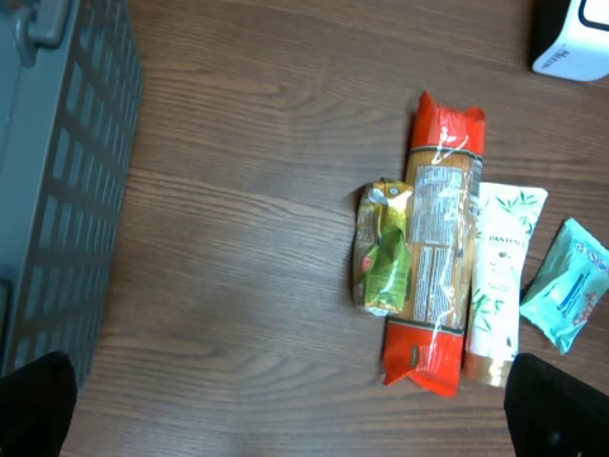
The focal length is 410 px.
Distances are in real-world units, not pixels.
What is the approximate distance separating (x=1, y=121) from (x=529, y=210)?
546 millimetres

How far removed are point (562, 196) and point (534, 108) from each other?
10.8 centimetres

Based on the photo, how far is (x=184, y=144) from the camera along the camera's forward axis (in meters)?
0.43

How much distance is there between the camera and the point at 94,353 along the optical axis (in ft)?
1.28

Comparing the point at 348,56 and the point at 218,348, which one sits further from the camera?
the point at 348,56

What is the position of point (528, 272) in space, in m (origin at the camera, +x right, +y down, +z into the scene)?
(0.252, 0.049, 0.474)

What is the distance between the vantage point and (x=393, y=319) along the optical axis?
0.42 meters

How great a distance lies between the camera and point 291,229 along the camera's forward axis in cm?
44.0

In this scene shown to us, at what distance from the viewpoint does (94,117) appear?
24.4 centimetres

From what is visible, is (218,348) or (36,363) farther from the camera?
(218,348)

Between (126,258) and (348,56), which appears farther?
(348,56)

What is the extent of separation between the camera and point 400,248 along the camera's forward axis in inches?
15.45

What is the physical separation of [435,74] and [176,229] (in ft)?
1.12

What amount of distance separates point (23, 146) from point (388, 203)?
0.986 ft

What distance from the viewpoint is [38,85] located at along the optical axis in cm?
16.5

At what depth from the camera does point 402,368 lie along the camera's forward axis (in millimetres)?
408

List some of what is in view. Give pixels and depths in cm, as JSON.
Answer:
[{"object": "orange-red packet", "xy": [442, 279], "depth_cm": 41.4}, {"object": "scanner", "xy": [588, 38], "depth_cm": 44.4}]

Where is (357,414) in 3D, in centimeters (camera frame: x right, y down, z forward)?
(5.5, 19.4, 43.2)
